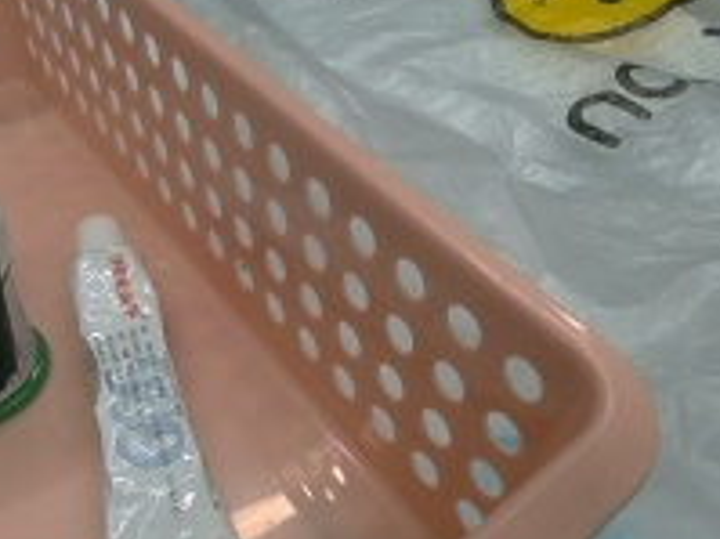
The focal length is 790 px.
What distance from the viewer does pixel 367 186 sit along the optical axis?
0.154 metres

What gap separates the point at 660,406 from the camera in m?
0.220

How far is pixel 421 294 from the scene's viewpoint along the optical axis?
0.499ft

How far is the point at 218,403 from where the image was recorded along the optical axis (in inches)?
8.29

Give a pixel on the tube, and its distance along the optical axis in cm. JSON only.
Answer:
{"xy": [157, 497], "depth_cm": 17.8}

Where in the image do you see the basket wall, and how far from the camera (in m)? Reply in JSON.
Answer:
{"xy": [316, 244], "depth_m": 0.177}

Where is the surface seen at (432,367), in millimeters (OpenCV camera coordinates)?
(15, 20, 158)

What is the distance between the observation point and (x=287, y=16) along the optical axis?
0.361 meters

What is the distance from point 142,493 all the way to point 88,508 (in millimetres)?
19

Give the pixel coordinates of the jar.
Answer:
(16,312)

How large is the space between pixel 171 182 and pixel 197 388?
6.2 centimetres

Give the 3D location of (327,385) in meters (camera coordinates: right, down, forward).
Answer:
(-0.008, 0.029, 0.199)

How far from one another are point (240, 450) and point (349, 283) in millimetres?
59

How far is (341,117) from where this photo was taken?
0.309 metres

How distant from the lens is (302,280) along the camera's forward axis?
0.620ft

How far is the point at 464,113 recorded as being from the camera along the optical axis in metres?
0.313

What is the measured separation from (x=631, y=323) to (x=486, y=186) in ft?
0.243

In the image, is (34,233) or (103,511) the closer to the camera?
(103,511)

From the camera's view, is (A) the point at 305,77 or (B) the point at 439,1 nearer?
(A) the point at 305,77

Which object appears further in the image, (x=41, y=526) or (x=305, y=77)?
(x=305, y=77)
